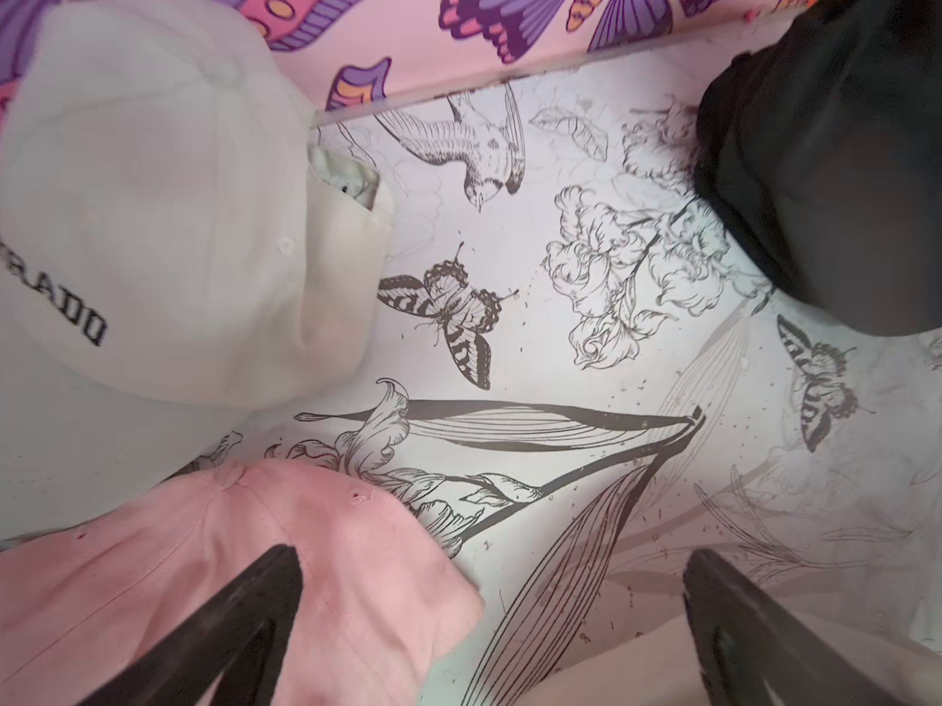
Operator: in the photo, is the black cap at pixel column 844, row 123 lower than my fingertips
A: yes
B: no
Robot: B
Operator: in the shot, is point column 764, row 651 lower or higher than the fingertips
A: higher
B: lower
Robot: B
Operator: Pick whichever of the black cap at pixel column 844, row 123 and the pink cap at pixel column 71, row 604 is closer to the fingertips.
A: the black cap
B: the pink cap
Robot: B
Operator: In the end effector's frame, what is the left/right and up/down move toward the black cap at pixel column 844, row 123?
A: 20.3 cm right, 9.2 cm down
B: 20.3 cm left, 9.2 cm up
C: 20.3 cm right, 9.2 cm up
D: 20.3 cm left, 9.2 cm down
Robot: C
